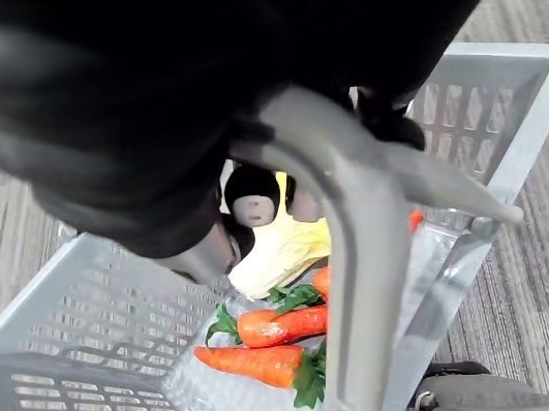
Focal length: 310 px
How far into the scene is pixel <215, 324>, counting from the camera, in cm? ~39.1 centimetres
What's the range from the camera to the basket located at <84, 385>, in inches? ~10.9 inches
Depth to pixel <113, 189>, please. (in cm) ~5.9 centimetres
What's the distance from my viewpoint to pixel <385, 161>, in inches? ~2.5 inches
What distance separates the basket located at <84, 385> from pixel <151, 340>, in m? ~0.076 metres
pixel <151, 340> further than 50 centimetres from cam no
